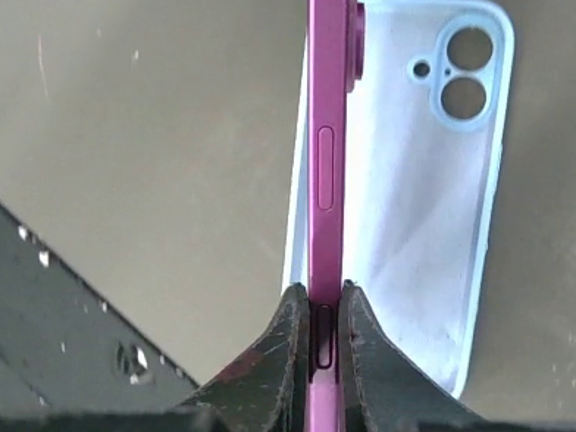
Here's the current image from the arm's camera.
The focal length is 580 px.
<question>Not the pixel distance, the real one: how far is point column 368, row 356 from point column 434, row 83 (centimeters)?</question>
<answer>14.1 centimeters</answer>
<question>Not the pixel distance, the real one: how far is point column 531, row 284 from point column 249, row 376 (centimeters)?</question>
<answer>15.2 centimeters</answer>
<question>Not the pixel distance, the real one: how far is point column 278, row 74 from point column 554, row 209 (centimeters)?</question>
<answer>11.9 centimeters</answer>
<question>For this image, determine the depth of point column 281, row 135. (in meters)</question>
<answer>0.236 meters</answer>
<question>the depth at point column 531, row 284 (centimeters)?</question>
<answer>20.7 centimeters</answer>
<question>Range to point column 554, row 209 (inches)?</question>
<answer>7.9 inches</answer>
